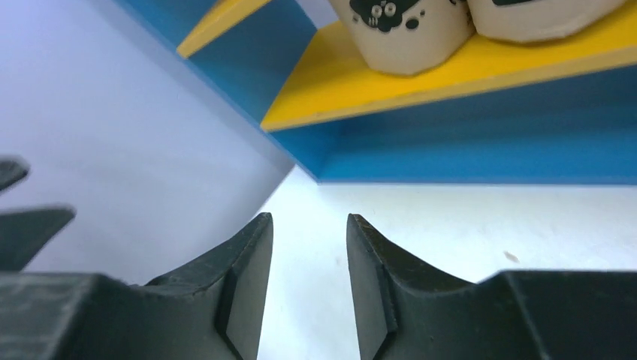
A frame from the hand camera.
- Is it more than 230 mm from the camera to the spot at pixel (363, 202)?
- Yes
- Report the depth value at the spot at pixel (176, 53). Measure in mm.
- Around 372 mm
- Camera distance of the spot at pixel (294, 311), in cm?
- Around 40.5 cm
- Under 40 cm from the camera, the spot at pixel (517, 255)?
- Yes
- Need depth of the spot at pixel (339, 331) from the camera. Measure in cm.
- Around 35.0 cm
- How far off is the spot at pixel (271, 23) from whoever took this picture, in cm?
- Around 45.1 cm
